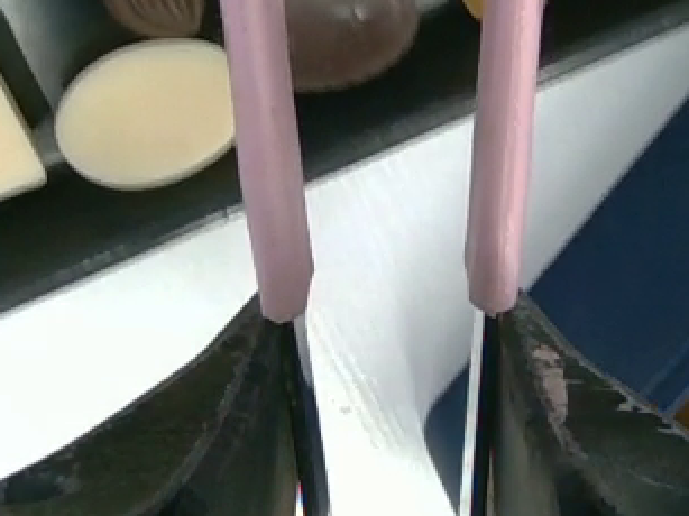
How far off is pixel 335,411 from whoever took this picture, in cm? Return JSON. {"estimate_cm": 27.6}
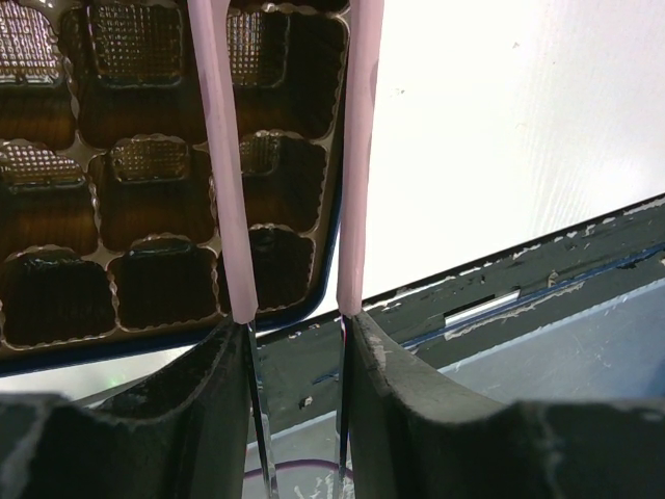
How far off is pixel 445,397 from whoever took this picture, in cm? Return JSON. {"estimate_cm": 7.2}
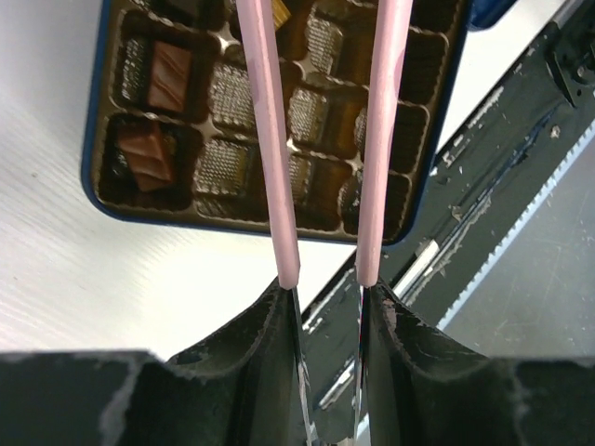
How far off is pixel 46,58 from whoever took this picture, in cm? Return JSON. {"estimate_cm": 20.9}
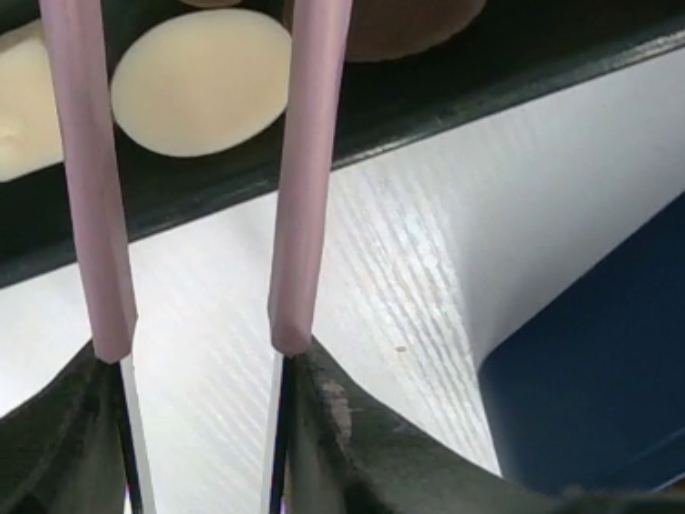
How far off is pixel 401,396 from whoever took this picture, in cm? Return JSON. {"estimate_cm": 25.6}
